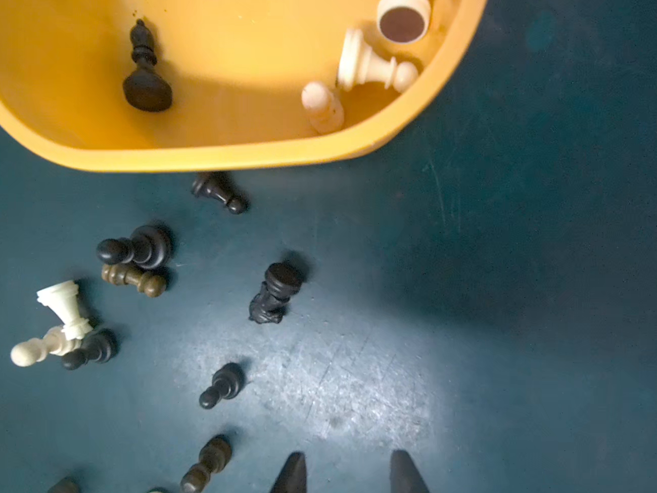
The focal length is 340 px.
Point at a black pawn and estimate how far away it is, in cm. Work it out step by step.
Pixel: (228, 378)
Endpoints: (202, 407), (241, 369)
Size in the image = √((241 - 202)² + (407 - 369)²) = 54 px
Real size ≈ 2.6 cm
Depth = focal length · real size / size in the image = 340 · 2.6 / 54 = 16.4 cm
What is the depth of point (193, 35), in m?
0.160
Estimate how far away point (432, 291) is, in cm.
16.3
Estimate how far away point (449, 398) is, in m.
0.168
